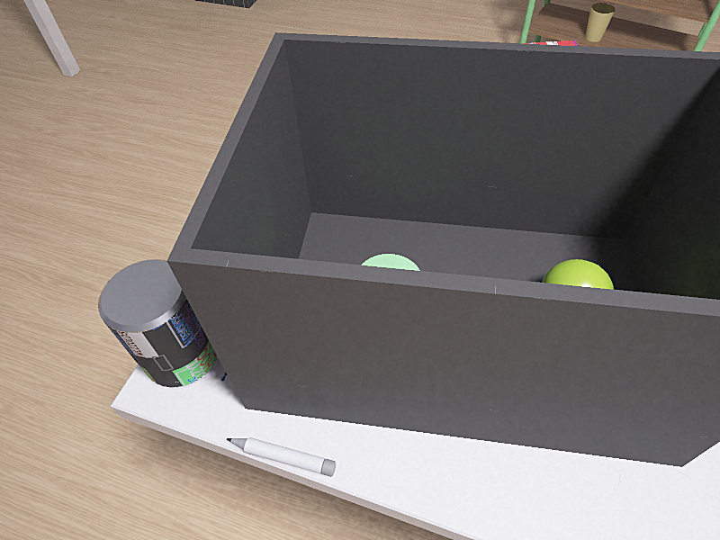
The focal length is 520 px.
What distance is the can seen at x=157, y=323 from the camera at? Give it in centimeters.
41.3 cm

How far away does the marker seen at x=286, y=455 sit from the point where this was shot? Give it in centimeters.
44.0 cm

Give me the depth of the point at x=22, y=218. Give it in centimeters.
158.6 cm

camera to the point at x=545, y=33 distance pls
Give it in centimeters.
181.3 cm

What is the depth value of the point at x=483, y=466? Give it in centimeters.
44.2 cm

Let me know the depth of the point at x=289, y=100. Give it in centimeters.
48.7 cm

Check the photo: how much farther is the point at x=227, y=120 than the point at x=360, y=391? Give it in centimeters.
143.7 cm

In this image, is the point at x=478, y=174 over 37 cm away from the camera?
yes

